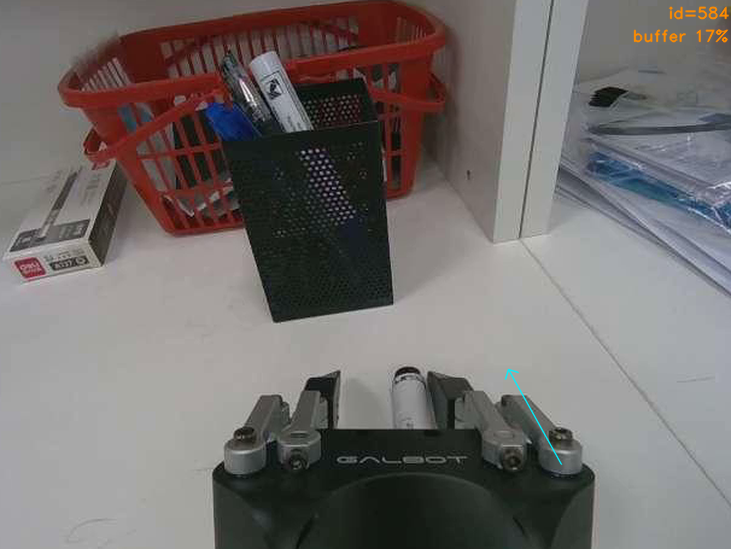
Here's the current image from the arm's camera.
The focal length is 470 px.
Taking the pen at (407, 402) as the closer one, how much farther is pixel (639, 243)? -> 0.104 metres
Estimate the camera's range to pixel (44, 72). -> 0.419 metres
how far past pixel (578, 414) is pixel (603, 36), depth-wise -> 0.276 metres
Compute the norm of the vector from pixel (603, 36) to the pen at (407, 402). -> 0.474 metres
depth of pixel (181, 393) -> 0.239 metres
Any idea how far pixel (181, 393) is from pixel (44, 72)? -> 0.358 metres
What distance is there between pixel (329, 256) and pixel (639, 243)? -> 0.202 metres
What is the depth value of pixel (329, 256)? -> 0.251 metres
